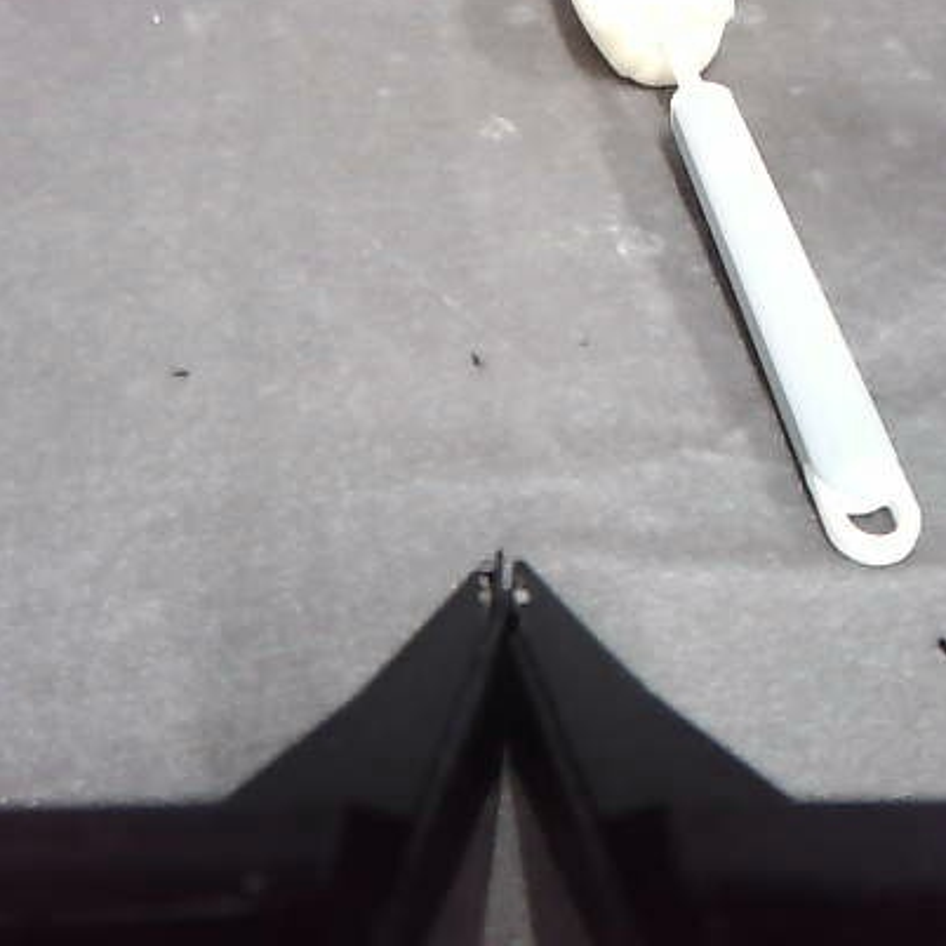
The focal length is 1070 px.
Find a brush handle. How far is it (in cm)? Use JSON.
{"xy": [853, 474], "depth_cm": 23.0}
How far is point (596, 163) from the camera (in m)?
0.333
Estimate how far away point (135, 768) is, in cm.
18.9
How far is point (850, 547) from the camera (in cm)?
22.5
